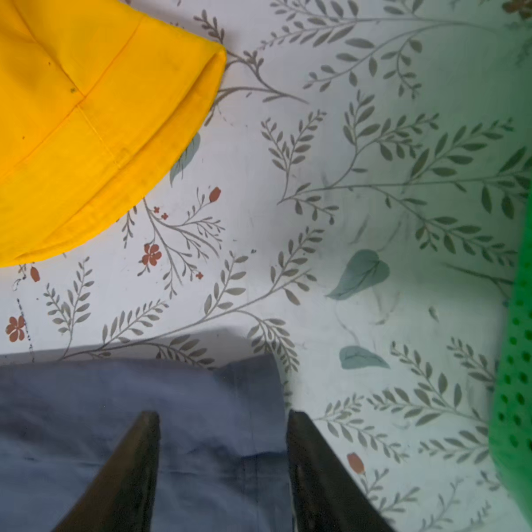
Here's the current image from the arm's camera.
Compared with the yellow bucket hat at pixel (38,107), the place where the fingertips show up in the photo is lower.
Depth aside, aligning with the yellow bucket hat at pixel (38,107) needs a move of 11.1 centimetres left and 8.5 centimetres up.
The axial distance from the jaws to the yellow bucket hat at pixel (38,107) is 13.3 centimetres.
